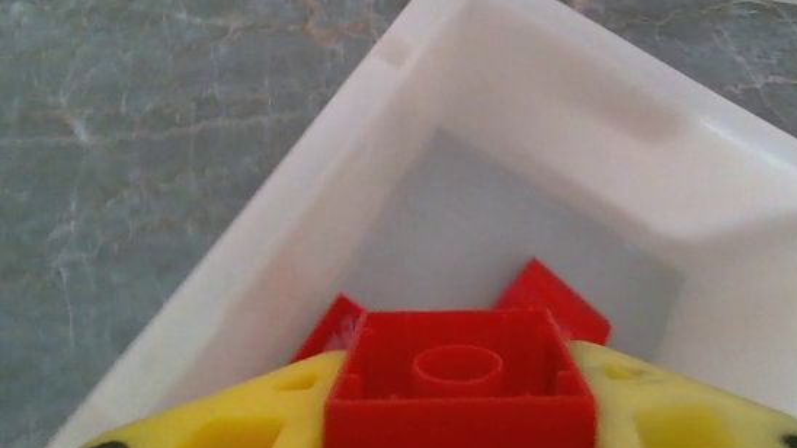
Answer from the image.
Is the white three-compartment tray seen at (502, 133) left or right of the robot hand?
right
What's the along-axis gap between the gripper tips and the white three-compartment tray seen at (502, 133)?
~0.096 metres
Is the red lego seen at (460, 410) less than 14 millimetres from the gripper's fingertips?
no
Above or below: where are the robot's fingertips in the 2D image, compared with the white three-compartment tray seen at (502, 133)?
below
